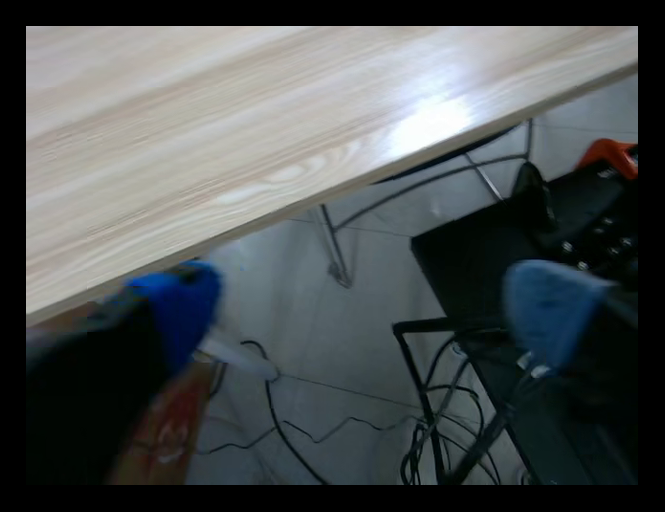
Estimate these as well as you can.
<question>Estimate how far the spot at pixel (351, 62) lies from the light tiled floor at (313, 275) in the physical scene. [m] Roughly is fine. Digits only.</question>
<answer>0.76</answer>
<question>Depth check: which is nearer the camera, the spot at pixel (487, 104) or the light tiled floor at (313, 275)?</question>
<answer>spot at pixel (487, 104)</answer>
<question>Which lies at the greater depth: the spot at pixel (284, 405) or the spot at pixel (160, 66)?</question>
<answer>spot at pixel (284, 405)</answer>
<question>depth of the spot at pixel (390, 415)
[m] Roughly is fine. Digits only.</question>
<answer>0.90</answer>
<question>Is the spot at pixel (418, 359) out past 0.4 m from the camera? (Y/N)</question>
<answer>Y</answer>
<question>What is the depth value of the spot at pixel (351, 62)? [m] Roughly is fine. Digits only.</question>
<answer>0.36</answer>
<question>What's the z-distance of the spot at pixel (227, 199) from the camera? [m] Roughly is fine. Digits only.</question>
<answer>0.31</answer>
